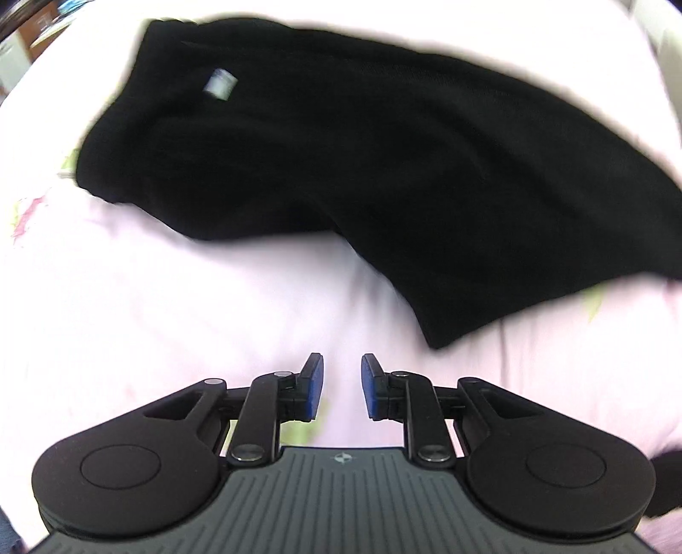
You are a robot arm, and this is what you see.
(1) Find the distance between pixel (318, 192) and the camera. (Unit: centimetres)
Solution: I'd say 21.1 centimetres.
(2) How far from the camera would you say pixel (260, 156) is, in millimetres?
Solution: About 216 millimetres.
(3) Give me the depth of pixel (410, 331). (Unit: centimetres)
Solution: It's about 18.8 centimetres away.
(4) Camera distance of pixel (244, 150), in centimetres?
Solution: Depth: 21.5 centimetres.
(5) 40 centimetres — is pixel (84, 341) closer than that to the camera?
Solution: yes
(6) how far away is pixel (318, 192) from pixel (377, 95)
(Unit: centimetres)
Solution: It's about 11.0 centimetres.
